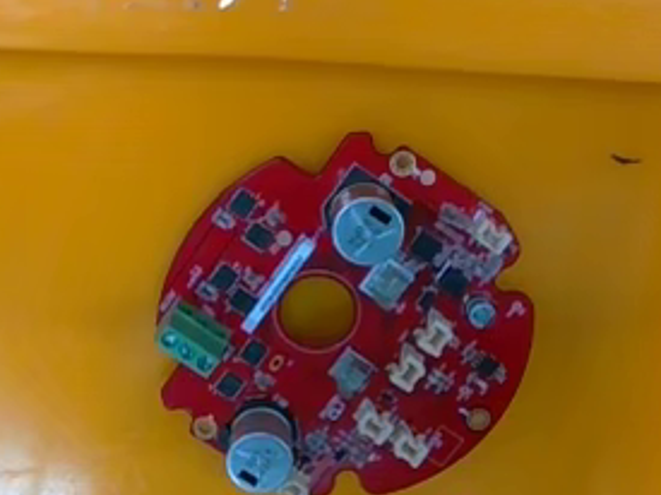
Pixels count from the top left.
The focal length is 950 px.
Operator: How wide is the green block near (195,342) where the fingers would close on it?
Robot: approx. 17 mm
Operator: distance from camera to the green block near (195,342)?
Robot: approx. 221 mm
